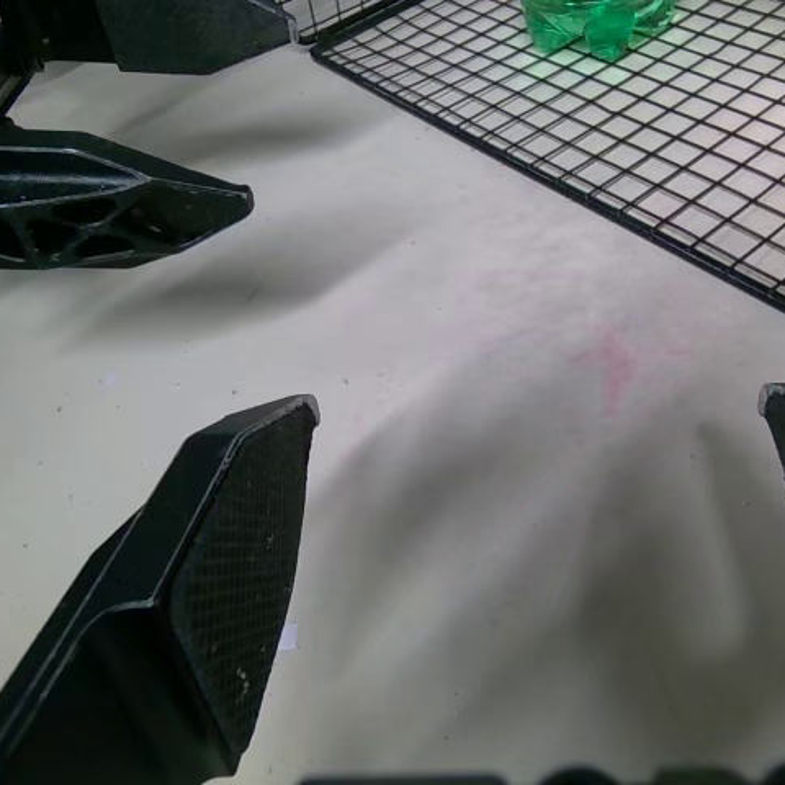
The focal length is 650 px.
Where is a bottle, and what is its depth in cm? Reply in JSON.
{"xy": [566, 25], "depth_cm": 23.6}
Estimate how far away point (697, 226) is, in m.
0.187
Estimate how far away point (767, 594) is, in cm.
11.9
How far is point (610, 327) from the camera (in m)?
0.167
